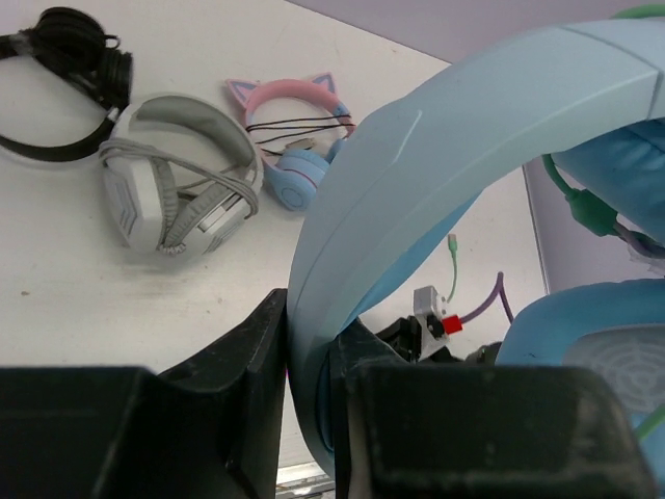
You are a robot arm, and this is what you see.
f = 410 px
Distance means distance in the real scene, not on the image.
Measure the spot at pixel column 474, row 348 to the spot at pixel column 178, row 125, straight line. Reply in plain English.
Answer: About 22.5 inches apart.
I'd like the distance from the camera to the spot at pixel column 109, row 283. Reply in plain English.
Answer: I'd say 17.9 inches.
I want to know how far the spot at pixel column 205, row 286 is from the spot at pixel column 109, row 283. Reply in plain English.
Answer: Just about 4.2 inches.
